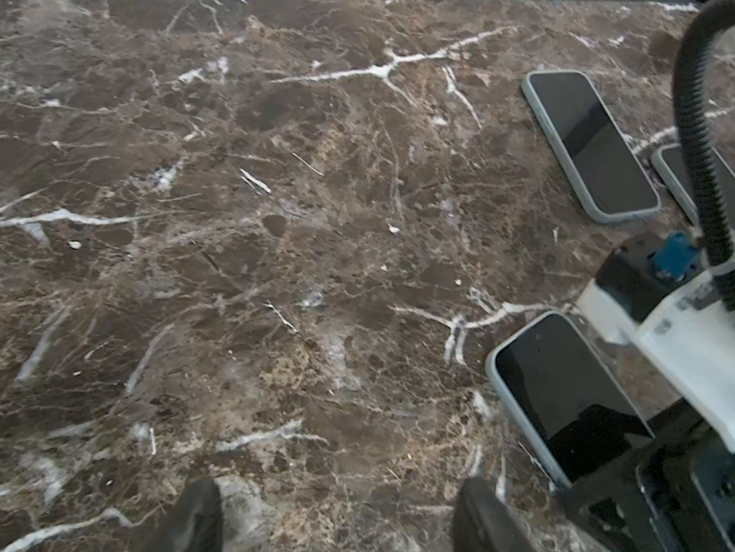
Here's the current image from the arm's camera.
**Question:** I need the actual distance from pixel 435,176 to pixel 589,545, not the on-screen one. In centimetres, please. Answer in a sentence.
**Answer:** Pixel 589,545 lies at a distance from pixel 435,176 of about 24.2 cm.

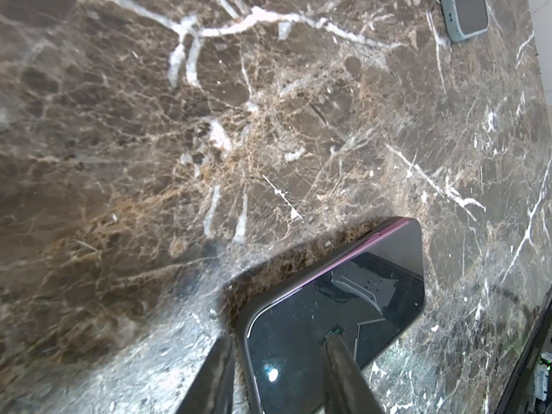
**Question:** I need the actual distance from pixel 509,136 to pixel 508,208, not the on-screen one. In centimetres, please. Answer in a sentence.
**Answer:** Pixel 508,208 lies at a distance from pixel 509,136 of about 8.3 cm.

